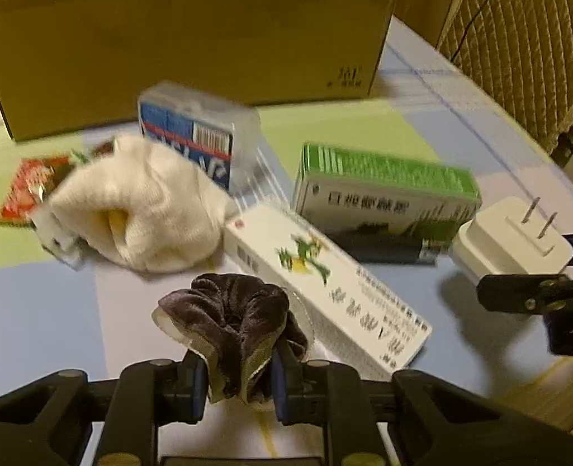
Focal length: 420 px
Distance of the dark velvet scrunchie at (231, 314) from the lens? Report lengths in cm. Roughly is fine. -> Approximately 14 cm.
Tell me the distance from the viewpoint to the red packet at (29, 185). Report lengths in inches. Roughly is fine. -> The depth is 10 in.
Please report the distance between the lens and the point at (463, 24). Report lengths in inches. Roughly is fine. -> Around 34 in.
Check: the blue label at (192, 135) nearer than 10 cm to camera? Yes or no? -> No.
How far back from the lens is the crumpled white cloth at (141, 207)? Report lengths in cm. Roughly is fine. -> 20 cm, roughly.
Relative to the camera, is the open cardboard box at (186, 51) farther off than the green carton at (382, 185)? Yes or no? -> Yes.
